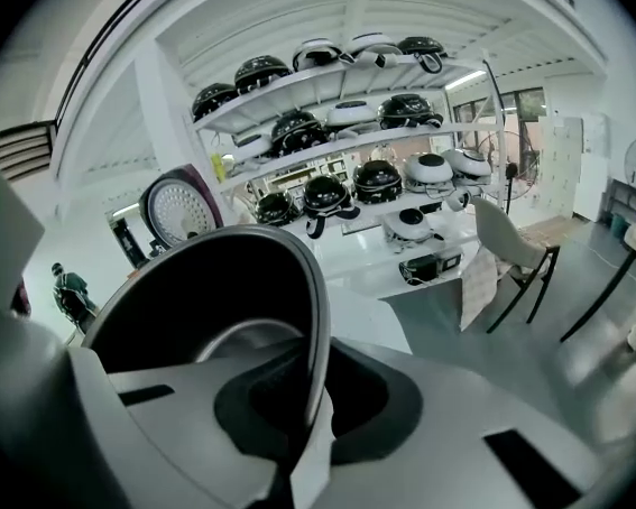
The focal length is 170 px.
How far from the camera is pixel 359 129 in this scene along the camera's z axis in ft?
2.566

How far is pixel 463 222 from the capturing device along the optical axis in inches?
49.00

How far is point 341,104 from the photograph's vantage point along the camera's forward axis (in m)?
0.787

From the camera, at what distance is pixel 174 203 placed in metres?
0.384

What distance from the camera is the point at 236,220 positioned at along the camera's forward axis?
1.114 m

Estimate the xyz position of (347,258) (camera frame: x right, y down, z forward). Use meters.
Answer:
(0.240, 0.033, 1.382)

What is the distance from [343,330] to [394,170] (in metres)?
1.046

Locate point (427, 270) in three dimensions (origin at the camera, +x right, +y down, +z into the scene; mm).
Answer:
(1017, 151, 1401)

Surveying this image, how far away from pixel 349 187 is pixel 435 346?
125.3cm

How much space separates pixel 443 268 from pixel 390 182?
1087 mm

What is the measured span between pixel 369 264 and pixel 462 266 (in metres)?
1.147

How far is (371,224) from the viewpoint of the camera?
1.762 metres

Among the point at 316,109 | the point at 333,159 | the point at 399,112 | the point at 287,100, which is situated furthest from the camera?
the point at 333,159

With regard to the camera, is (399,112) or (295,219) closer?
(399,112)

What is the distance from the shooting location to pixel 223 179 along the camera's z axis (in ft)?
3.168

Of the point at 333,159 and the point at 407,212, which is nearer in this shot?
the point at 407,212

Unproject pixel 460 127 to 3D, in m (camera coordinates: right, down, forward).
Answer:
(0.867, -0.787, 0.699)

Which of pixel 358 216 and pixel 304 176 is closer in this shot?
pixel 358 216

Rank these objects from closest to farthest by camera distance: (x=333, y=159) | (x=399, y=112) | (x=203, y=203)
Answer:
1. (x=203, y=203)
2. (x=399, y=112)
3. (x=333, y=159)

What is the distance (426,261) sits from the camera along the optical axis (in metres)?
1.377

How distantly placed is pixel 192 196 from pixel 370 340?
560mm

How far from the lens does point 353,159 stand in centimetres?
548.8

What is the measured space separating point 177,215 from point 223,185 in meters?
0.675
